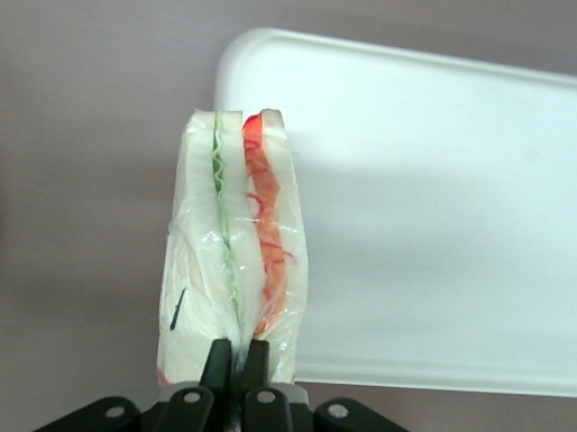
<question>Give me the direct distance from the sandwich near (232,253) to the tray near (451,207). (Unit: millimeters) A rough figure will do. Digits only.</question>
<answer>225</answer>
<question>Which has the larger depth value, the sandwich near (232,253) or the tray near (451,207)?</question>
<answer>tray</answer>
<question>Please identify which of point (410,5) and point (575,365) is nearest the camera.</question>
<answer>point (410,5)</answer>
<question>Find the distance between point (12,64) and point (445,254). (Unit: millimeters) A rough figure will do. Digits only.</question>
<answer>344</answer>
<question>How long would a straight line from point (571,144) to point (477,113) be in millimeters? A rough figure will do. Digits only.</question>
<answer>83</answer>
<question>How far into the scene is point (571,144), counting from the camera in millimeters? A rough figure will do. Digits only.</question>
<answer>343</answer>
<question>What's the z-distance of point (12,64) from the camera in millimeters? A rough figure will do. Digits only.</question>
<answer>284</answer>
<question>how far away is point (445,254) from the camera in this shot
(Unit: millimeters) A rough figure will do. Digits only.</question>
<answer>356</answer>
